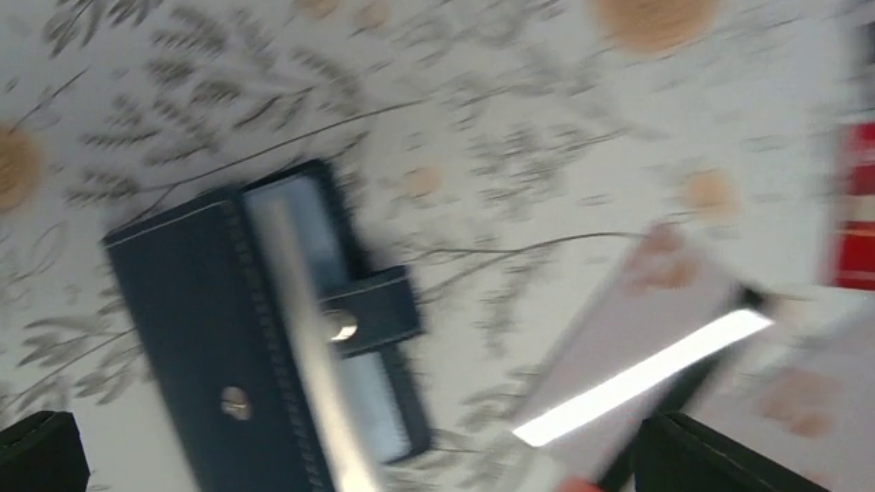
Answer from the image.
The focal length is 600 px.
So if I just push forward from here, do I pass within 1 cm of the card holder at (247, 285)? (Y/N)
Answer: N
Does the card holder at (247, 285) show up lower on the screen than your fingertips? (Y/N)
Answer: N.
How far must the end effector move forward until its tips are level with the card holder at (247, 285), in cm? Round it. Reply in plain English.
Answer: Around 6 cm to go.
